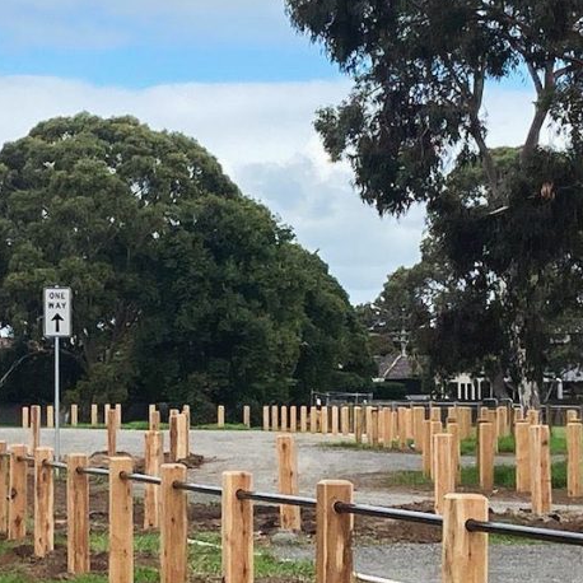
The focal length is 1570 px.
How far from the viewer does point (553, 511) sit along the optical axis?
766 inches

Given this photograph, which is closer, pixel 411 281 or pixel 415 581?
pixel 415 581

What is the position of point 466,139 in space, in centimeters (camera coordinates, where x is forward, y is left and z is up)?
(3373, -371, 323)

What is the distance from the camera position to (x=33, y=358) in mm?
65304

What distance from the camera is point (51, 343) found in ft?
196

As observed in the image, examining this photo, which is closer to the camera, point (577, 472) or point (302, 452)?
point (577, 472)

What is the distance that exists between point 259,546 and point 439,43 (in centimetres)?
1221

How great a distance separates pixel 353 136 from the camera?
124 ft

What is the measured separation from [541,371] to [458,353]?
9.56ft

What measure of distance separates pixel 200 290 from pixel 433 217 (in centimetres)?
3141

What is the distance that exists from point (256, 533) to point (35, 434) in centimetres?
920

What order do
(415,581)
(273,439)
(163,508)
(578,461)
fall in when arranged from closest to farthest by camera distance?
(163,508) < (415,581) < (578,461) < (273,439)

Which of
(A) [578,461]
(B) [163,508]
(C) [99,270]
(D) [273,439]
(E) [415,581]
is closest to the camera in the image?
(B) [163,508]

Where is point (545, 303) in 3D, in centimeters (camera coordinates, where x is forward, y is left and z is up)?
(3124, -500, -24)

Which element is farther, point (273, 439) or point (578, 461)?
point (273, 439)

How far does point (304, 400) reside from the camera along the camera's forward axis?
70.8 meters

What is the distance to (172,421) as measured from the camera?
27589 mm

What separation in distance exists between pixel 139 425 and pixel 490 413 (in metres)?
24.6

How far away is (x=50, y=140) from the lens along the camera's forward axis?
6449 centimetres

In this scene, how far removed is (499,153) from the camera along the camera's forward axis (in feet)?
199

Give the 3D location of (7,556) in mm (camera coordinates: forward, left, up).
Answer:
(14535, 2652, -2474)

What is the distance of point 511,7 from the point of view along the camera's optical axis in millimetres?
25177

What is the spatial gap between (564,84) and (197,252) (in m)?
34.5
